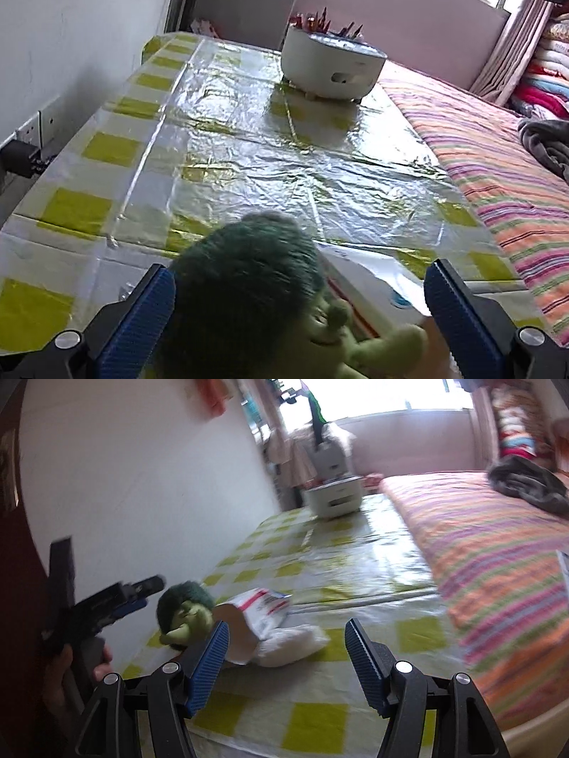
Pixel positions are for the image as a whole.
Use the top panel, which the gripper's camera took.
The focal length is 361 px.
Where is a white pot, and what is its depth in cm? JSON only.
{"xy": [332, 66], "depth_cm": 65.6}
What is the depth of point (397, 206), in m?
0.441
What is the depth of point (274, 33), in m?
1.956
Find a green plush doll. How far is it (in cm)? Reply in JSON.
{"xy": [265, 333], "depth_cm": 13.8}
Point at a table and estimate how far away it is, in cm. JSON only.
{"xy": [241, 145], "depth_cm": 45.3}
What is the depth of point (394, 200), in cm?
45.2
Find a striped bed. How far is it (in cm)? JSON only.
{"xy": [563, 216], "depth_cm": 59.2}
